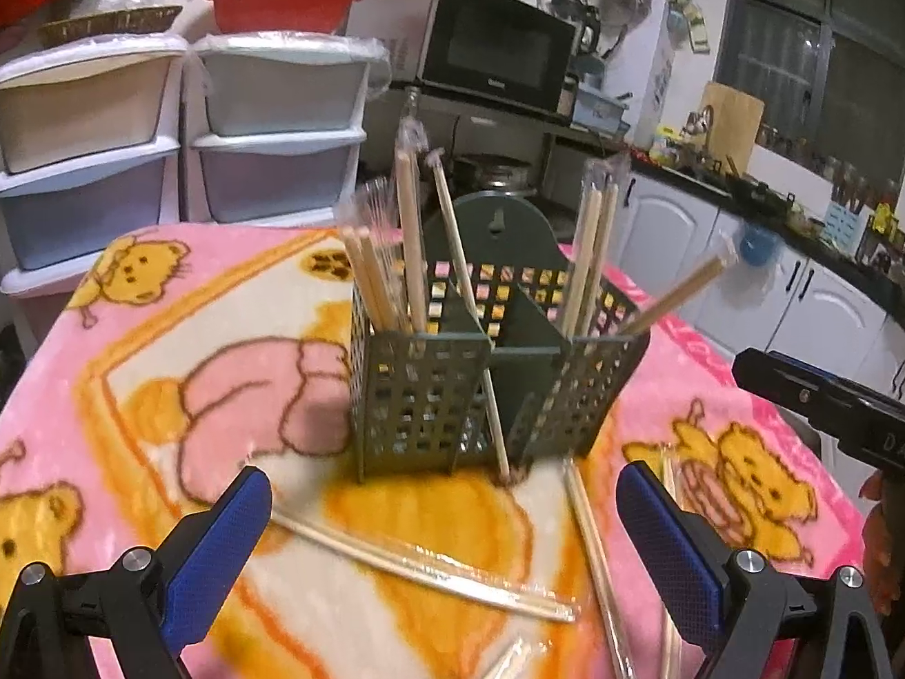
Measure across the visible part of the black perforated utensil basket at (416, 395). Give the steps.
Real size ≈ 16.9 cm
Edge pixels: (482, 192), (507, 455)
Apparent size = √((507 - 482)² + (455 - 192)²) = 264 px
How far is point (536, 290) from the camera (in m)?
0.290
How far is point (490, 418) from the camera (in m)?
0.258
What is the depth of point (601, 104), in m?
1.256
